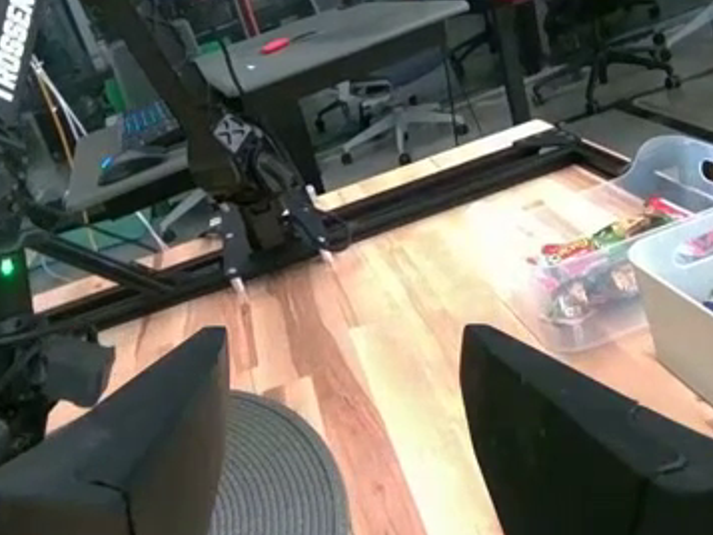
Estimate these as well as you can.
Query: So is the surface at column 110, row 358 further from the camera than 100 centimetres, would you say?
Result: no
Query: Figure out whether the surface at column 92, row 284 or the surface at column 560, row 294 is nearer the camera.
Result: the surface at column 560, row 294
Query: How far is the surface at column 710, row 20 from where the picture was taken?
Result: 365.2 centimetres
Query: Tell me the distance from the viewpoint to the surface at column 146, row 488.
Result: 6.3 centimetres
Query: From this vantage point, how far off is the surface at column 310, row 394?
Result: 53.7 centimetres
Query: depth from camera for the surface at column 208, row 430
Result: 8.9 centimetres
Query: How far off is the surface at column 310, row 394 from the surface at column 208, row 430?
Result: 45.7 centimetres
